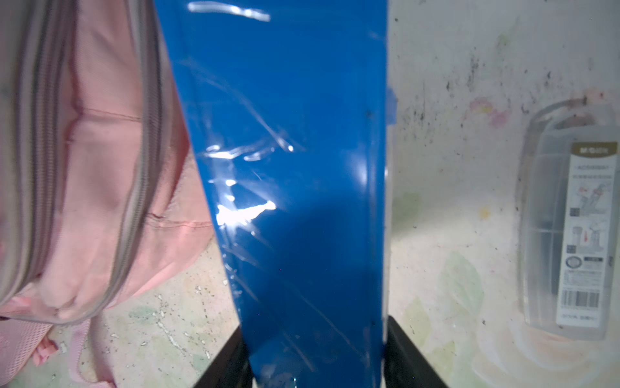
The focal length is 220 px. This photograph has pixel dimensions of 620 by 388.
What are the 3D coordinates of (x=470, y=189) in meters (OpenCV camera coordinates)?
(0.118, -0.010, 0.165)

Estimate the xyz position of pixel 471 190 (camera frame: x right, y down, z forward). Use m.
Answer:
(0.118, -0.009, 0.165)

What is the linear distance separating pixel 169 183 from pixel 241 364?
11.1 cm

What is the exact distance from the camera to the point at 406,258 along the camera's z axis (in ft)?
0.58

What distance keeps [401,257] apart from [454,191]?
0.06 m

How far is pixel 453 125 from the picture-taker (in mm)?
165

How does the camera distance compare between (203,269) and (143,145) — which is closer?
(143,145)

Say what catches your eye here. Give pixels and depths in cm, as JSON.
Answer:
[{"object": "white label", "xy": [570, 228], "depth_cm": 13.9}]

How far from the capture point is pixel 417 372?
0.06 meters

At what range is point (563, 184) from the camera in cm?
13.9

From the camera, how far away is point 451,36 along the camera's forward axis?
0.529 ft

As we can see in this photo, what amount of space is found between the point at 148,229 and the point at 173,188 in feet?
0.10

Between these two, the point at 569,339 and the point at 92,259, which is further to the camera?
the point at 569,339

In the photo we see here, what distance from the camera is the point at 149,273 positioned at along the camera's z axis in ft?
0.54

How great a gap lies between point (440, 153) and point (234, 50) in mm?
164

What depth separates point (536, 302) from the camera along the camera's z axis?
16.1cm

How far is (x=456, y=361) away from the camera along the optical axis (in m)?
0.17
